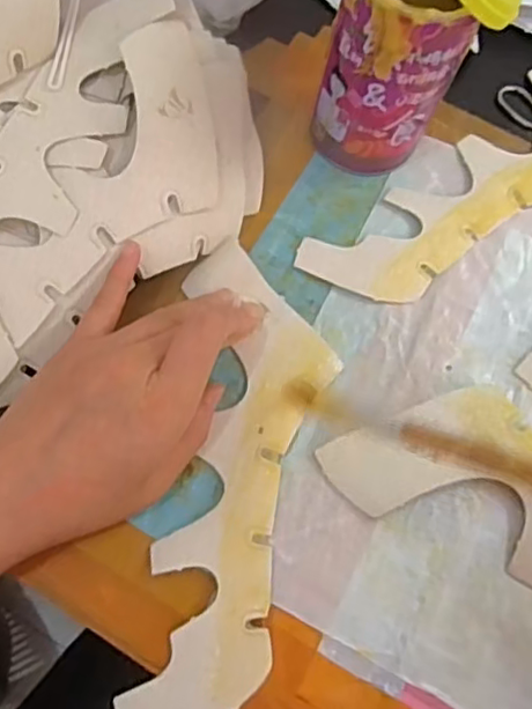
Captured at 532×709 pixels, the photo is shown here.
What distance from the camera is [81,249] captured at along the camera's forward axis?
1.076 ft

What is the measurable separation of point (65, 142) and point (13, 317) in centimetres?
9.2

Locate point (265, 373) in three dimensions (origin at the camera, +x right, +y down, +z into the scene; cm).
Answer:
(-0.2, 0.8, 34.8)

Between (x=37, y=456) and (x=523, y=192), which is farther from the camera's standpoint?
(x=523, y=192)

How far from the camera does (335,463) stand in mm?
337

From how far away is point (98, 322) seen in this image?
317 millimetres

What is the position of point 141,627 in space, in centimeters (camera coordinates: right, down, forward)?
(-5.6, 11.8, 31.0)

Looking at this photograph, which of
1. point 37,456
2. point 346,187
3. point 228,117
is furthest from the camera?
point 346,187

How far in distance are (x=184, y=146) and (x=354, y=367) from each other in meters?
0.14

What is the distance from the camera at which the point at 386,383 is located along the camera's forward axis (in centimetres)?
35.9

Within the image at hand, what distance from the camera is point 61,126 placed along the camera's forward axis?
0.33 metres

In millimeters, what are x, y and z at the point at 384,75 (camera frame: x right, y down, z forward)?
(55, -132, 320)

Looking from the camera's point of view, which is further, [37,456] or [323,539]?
[323,539]

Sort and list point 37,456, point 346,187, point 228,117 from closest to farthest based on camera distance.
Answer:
point 37,456, point 228,117, point 346,187

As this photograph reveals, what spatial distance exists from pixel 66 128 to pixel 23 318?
0.10m

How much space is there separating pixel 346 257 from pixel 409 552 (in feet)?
0.49

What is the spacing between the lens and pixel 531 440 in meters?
0.35

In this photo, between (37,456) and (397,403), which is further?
(397,403)

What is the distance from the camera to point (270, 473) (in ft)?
1.09

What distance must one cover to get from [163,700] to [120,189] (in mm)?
230

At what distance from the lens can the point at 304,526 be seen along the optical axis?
33.1 cm

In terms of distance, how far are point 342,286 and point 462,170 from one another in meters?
0.10

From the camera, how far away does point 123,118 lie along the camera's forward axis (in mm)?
336
